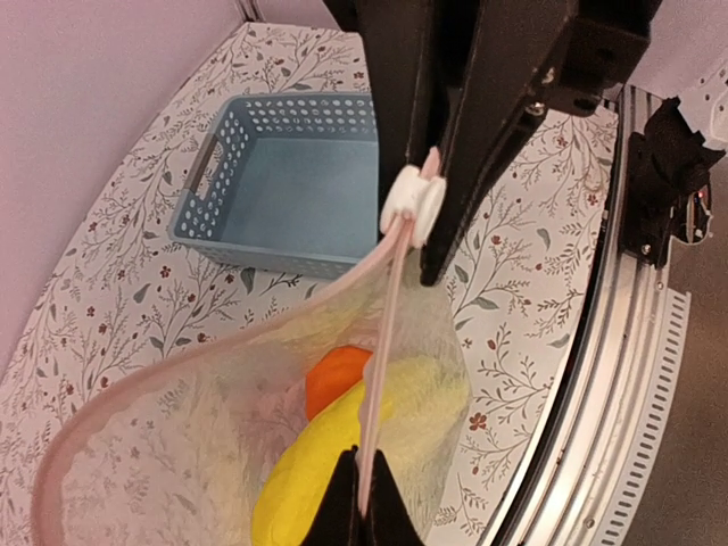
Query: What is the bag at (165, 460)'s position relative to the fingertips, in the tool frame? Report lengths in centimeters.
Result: left: 22.3 centimeters, down: 26.8 centimeters and forward: 17.4 centimeters
